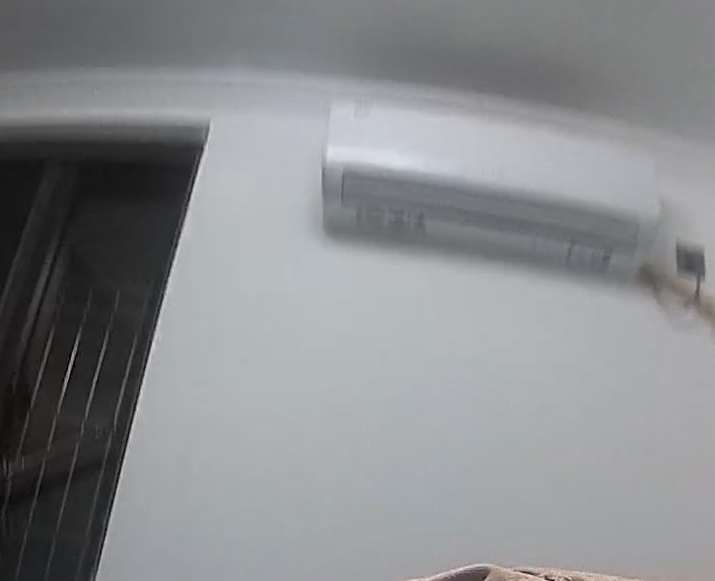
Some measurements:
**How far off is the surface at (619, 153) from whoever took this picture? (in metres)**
It's about 1.573 metres away.

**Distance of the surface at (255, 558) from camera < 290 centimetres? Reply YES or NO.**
YES

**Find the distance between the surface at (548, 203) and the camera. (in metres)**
I'd estimate 1.559 metres.

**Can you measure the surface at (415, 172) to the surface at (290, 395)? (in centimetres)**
Looks like 56.2 centimetres.

